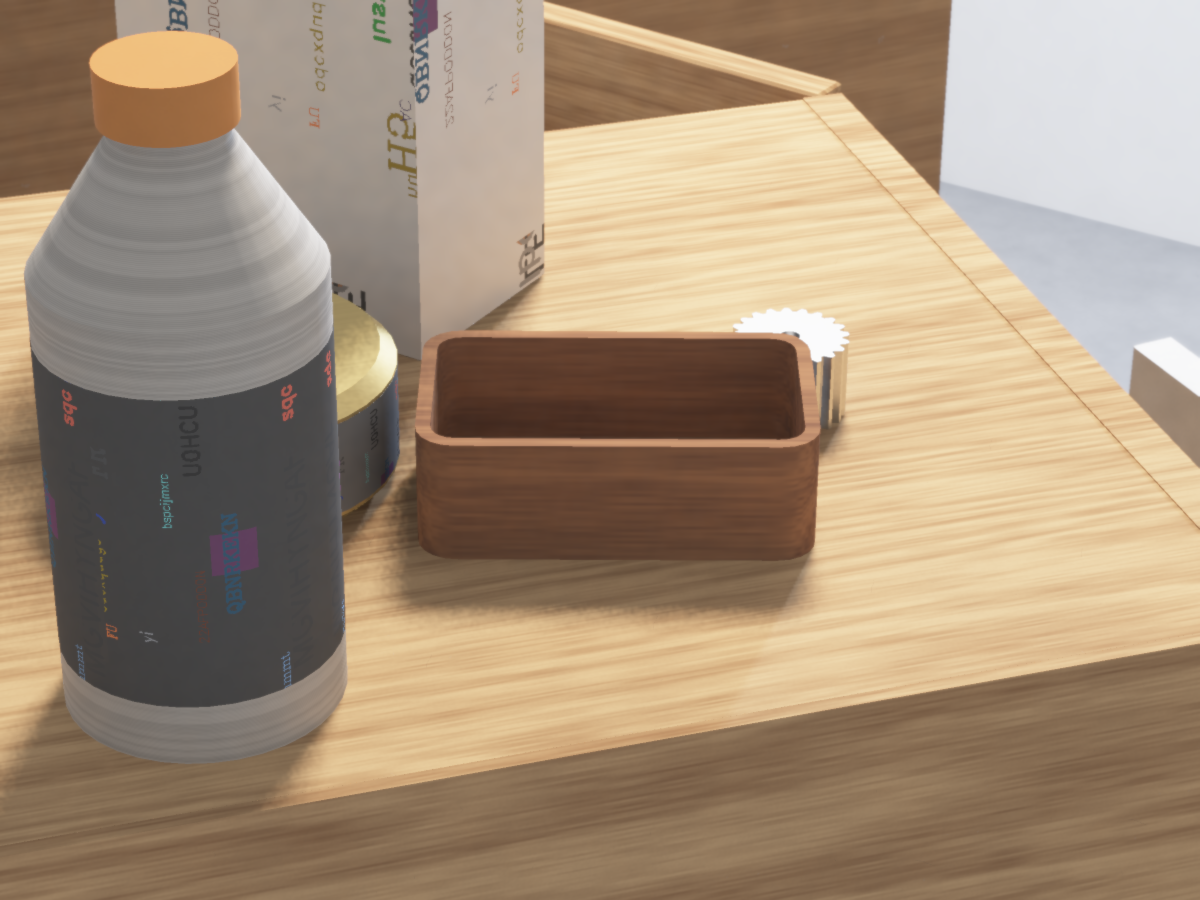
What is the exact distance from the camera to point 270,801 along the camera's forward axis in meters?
0.67

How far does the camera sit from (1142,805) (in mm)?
745

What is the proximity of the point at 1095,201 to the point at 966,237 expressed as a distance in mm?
2979

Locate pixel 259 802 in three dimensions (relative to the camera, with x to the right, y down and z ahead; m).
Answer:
(-0.073, 0.076, 0.669)

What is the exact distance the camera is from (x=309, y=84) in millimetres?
821

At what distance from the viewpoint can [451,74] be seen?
32.12 inches

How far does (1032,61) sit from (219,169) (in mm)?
3250

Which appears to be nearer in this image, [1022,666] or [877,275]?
[1022,666]

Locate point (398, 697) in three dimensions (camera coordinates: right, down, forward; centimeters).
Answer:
(-4.6, 5.6, 70.4)

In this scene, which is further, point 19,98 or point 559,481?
point 19,98

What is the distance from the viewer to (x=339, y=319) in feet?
2.59

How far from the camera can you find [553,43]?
41.67 inches

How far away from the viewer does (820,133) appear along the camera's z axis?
97.6 cm

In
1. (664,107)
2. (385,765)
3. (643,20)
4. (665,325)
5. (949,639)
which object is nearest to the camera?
(385,765)

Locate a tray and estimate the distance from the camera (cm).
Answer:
(617, 476), 74.4 cm

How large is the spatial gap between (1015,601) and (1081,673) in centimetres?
3.0

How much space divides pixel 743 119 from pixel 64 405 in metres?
0.39

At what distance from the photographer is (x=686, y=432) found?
31.56 inches
